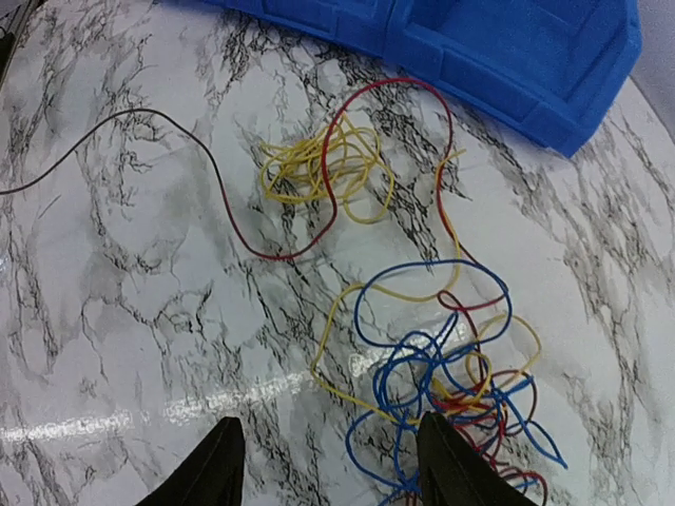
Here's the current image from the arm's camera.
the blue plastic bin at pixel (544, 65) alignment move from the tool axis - Right by 198 mm, up by 124 mm.
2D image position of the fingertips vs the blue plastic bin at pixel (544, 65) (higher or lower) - Lower.
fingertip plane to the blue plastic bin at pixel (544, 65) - 248 mm.
